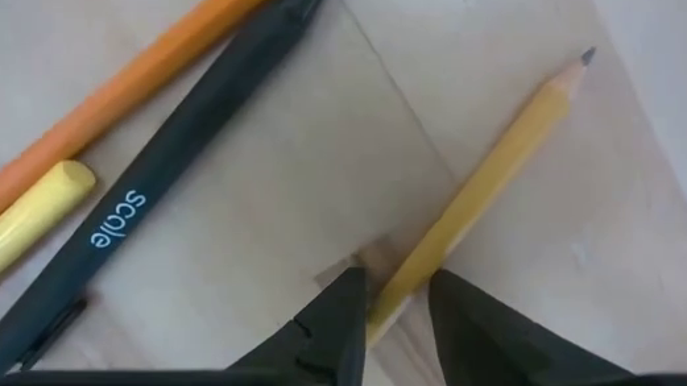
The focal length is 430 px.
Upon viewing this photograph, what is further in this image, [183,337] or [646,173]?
[183,337]

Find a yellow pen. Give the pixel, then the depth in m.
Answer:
(9, 227), 0.108 m

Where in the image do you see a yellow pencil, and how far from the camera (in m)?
(484, 186), 0.103 m

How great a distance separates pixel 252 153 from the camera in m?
0.107

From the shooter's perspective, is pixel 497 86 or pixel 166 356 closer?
pixel 497 86

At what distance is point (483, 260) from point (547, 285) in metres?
0.019

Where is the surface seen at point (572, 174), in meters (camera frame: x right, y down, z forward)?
(0.056, -0.005, 0.103)

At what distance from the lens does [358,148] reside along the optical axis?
0.105 m

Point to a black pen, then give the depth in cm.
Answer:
[135, 198], 10.3 cm

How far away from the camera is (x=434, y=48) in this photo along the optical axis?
9.8cm

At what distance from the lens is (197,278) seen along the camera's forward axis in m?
0.117

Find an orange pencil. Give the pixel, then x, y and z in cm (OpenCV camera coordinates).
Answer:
(121,95), at (-5.1, -2.2, 10.2)

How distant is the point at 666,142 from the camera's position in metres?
0.100

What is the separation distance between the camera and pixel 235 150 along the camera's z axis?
10.7 centimetres

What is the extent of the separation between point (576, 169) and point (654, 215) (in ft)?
0.080

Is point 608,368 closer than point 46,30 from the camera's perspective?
Yes

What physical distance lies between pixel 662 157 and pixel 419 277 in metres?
0.066

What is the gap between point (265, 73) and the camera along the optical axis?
0.099 m

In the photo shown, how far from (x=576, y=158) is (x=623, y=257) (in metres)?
0.030

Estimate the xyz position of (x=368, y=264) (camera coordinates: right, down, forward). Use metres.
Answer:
(0.007, 0.019, 0.112)

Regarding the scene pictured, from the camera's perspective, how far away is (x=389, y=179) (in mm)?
106
